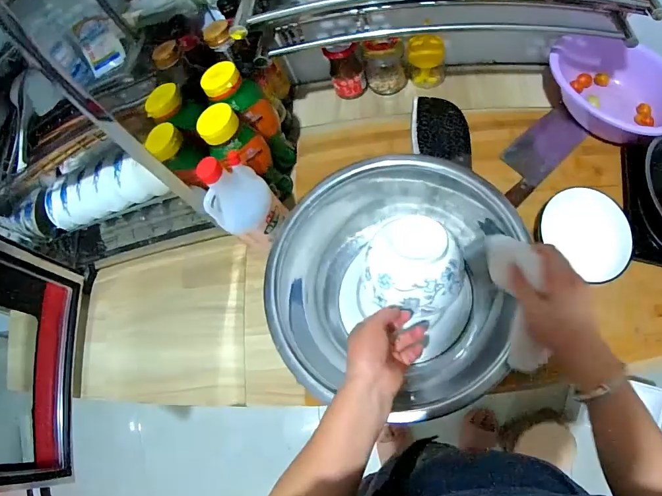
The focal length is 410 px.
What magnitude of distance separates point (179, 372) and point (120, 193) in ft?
1.000

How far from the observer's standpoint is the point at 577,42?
0.593 m

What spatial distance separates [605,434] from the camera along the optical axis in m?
0.264

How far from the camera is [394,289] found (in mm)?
482

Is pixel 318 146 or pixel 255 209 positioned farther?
pixel 318 146

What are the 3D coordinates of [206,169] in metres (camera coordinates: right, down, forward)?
(-0.157, -0.098, 0.481)

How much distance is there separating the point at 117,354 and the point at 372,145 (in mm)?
574

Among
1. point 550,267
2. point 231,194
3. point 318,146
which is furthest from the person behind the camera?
point 318,146

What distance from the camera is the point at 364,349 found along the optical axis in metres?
0.392

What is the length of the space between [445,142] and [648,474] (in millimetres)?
548

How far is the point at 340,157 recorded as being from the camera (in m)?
0.672

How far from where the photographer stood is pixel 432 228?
48.7cm

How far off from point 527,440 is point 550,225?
76.1 centimetres

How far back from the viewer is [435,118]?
0.656 m

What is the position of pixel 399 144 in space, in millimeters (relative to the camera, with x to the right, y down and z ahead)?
(106, -171, 644)

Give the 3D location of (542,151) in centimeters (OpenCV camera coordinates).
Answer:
(33.4, -16.8, 58.4)

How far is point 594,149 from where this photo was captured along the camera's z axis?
570 millimetres

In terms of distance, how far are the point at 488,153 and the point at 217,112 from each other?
0.407m

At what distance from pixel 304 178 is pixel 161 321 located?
1.115 feet

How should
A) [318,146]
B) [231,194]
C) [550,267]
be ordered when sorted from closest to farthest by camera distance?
[550,267] → [231,194] → [318,146]

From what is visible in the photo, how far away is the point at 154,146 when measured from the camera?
0.515 meters
